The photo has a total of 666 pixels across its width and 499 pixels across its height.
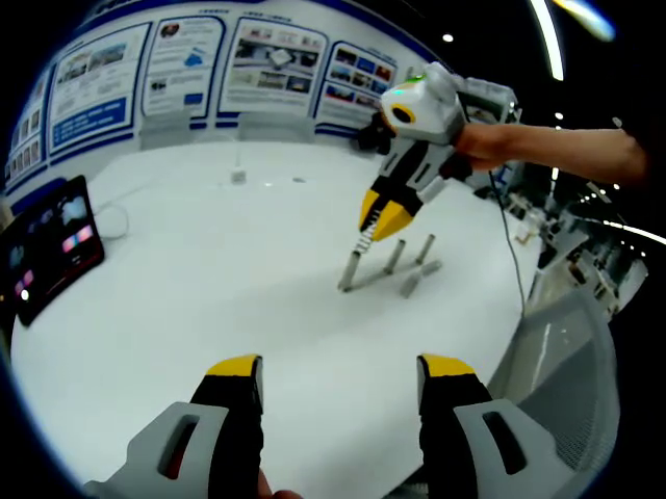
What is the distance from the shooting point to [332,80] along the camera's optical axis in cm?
181.0

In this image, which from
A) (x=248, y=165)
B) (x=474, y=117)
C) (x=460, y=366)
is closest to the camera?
(x=460, y=366)

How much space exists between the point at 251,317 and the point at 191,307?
0.070m

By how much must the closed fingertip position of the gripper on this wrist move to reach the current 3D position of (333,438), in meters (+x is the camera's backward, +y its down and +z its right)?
(-0.018, 0.091, -0.006)

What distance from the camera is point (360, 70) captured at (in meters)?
1.837

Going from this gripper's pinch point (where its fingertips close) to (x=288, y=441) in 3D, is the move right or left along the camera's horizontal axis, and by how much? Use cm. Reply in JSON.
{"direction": "left", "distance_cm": 4.1}

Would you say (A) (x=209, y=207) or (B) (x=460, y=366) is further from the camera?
(A) (x=209, y=207)

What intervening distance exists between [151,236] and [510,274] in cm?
77.5

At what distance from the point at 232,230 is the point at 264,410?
0.269 meters

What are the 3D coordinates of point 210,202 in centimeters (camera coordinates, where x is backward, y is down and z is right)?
(-37.7, -10.3, -24.8)

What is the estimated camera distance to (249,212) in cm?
37.6

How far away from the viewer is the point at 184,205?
34.8cm

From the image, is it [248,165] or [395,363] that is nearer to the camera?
[395,363]

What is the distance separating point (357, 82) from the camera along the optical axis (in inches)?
76.52

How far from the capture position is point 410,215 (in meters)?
0.214

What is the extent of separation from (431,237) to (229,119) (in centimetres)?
209.6

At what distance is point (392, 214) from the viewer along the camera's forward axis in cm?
21.2

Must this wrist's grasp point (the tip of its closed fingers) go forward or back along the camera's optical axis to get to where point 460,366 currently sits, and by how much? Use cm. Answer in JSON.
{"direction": "back", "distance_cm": 3.4}

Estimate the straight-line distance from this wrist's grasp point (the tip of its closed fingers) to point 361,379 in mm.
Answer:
95

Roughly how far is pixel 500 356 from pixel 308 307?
0.931ft

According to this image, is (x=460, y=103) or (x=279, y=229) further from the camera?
(x=279, y=229)

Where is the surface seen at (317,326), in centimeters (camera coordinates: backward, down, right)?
(-22.5, 7.7, -2.0)

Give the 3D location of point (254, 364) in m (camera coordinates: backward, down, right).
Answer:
(-0.084, 0.048, -0.036)

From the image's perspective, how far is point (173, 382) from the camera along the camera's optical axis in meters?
0.129

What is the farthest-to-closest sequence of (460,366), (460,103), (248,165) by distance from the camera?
(248,165), (460,103), (460,366)

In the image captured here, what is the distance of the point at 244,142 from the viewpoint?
87.5 centimetres

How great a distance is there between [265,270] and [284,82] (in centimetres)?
218.5
